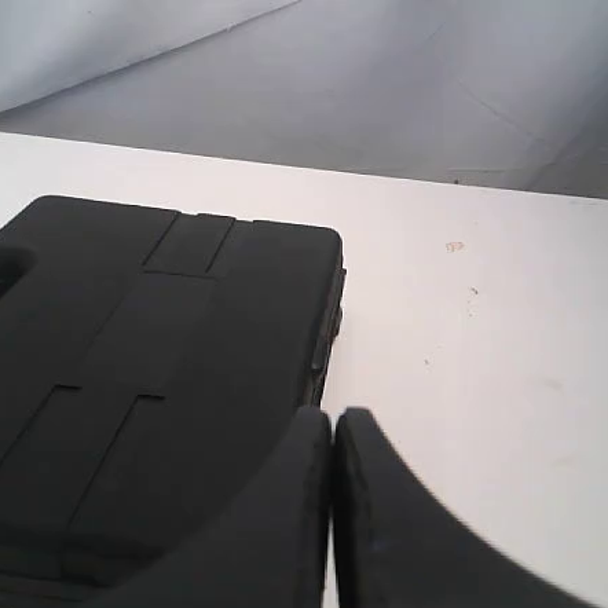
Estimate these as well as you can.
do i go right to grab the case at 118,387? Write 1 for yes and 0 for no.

0

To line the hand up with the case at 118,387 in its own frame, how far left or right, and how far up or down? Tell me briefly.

Go 9.0 centimetres to the left and 6.6 centimetres down.

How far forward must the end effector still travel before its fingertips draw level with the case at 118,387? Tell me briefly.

The case at 118,387: 16.8 centimetres.

